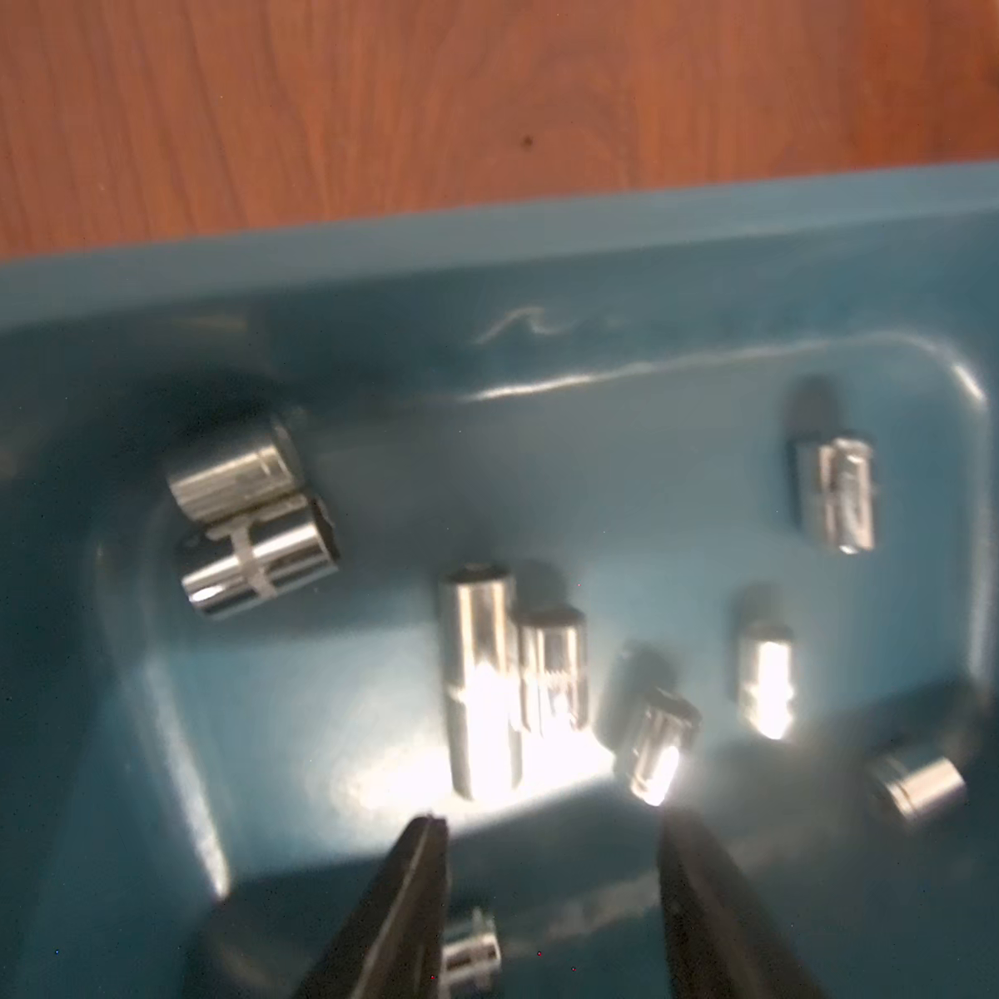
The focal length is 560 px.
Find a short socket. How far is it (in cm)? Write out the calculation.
Pixel: (557, 626)
Opposite edges: (521, 671), (586, 669)
Size in pixels = √((586 - 521)² + (671 - 669)²) = 65 px
Physical size ≈ 1.5 cm
Depth = focal length × physical size / size in pixels = 560 × 1.5 / 65 = 12.9 cm
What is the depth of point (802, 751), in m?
0.164
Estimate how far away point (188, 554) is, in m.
0.106
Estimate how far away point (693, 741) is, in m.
0.150
